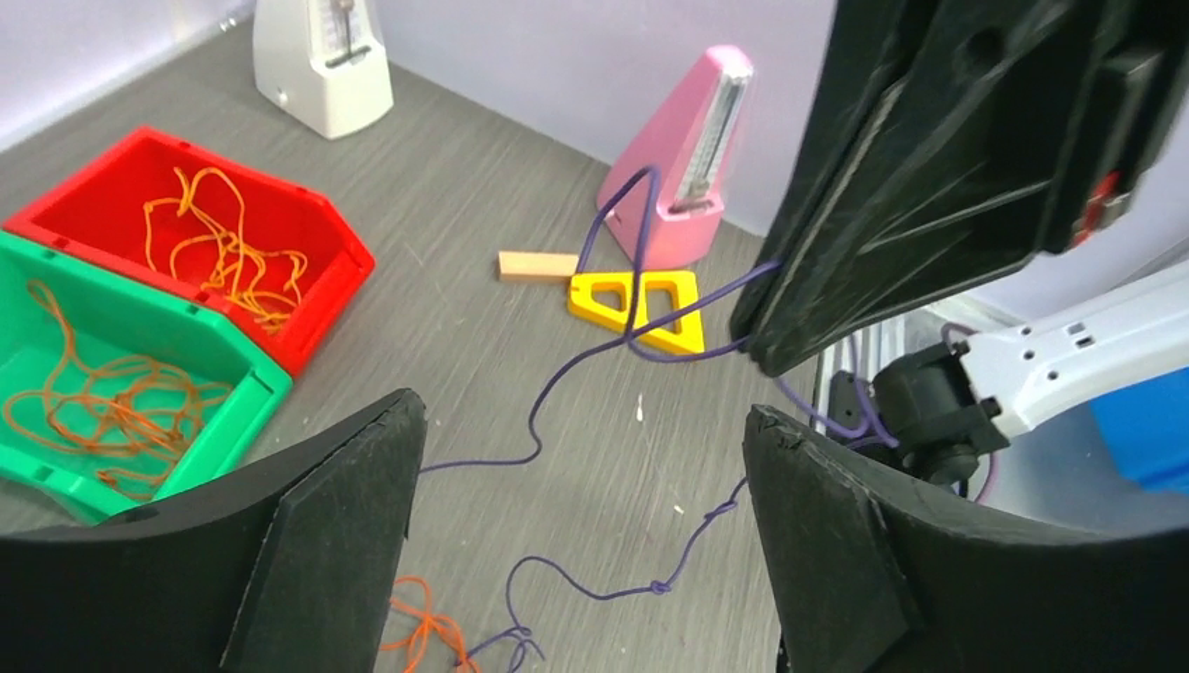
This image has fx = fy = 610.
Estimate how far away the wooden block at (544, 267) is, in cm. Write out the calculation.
Actual size ~ 7.0 cm
Endpoints: (499, 266), (574, 269)
Size in pixels = sqrt((574 - 499)**2 + (269 - 266)**2) = 75 px
Depth = focal length * actual size / size in pixels = 610 * 7.0 / 75 = 56.9 cm
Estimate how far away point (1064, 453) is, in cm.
62.9
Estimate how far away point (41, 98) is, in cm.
51.0
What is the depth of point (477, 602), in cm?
39.1
